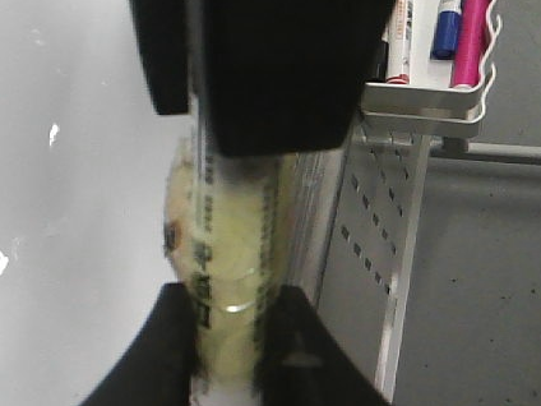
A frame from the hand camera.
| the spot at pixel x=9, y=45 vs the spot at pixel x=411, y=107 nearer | the spot at pixel x=9, y=45 |
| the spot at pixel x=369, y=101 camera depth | 425 mm |
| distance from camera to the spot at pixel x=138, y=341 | 91 mm |
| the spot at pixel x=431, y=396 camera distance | 1027 mm |
